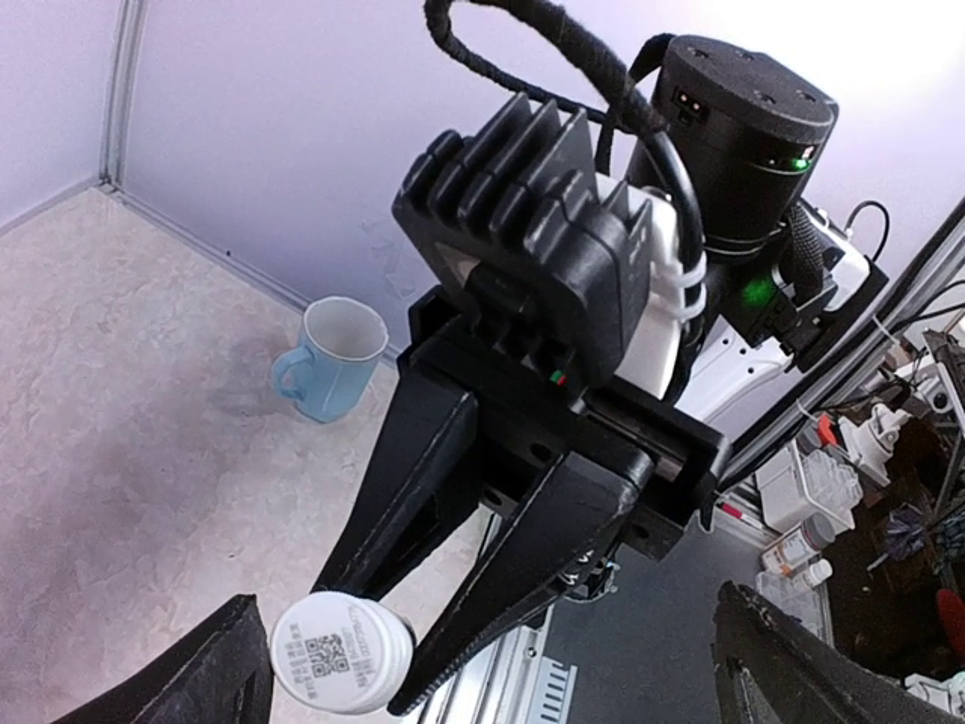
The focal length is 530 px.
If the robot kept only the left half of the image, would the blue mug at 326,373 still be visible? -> yes
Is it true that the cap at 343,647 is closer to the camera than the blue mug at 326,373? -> yes
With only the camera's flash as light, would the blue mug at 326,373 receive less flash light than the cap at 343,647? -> yes
